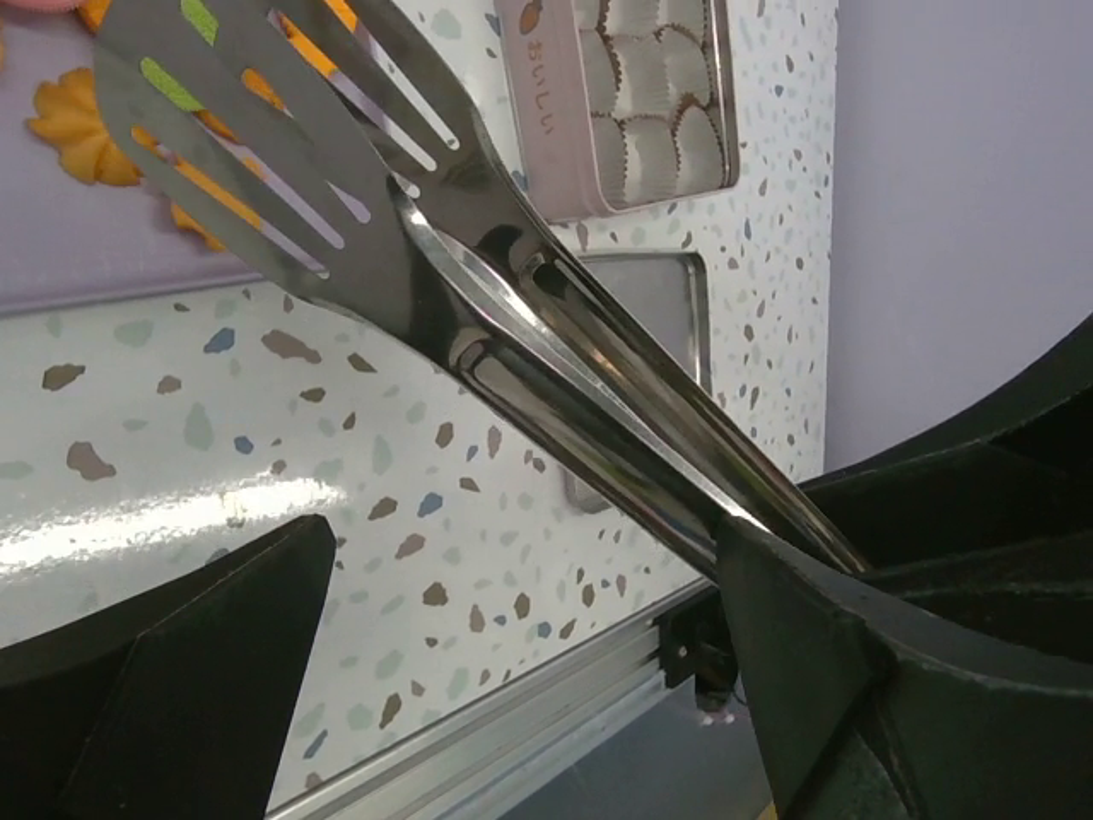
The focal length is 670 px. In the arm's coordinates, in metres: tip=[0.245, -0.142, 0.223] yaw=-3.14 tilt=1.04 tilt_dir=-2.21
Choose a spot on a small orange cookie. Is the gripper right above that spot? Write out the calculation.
Small orange cookie: at (65, 123)
Where the gripper would land: (191, 439)
Gap right in the picture ~ -0.044 m
Gap up in the picture ~ 0.123 m
Picture right, in the arm's axes = (cos(yaw), sin(yaw)) = (cos(-3.14), sin(-3.14)) = (-1.000, -0.002)
Picture up, in the arm's axes = (-sin(yaw), cos(yaw)) = (0.002, -1.000)
Move = gap right * picture right + gap up * picture up = -0.044 * (-1.000, -0.002) + 0.123 * (0.002, -1.000) = (0.044, -0.123) m
Target = tip + move = (0.245, -0.142) + (0.044, -0.123) = (0.289, -0.265) m
Distance to move = sqrt(0.044**2 + (-0.123)**2) = 0.131 m
Lined up (within 0.02 m)? 0.131 >= 0.02, so no
